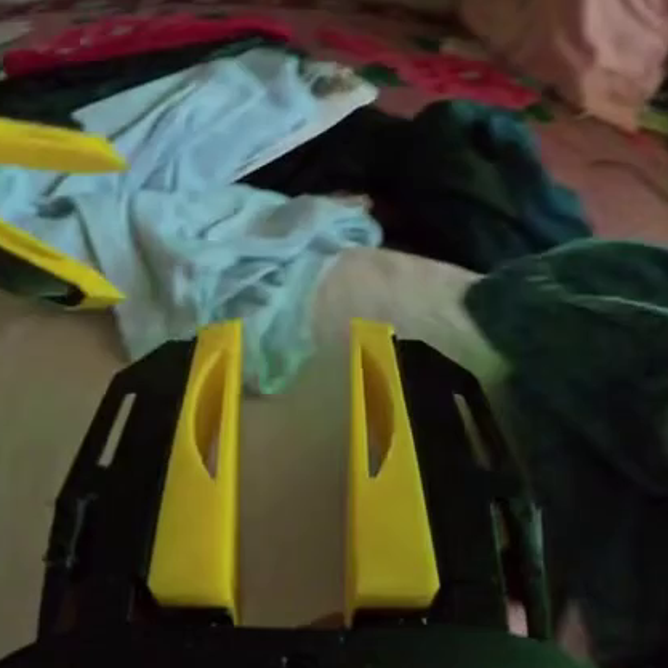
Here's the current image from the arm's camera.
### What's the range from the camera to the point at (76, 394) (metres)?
0.278 m

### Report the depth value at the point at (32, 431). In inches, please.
10.1 in

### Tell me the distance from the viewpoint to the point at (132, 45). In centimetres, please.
40.8 cm

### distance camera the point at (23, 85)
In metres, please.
0.365 m

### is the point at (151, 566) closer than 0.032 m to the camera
No

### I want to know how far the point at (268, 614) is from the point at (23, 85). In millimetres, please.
540 mm

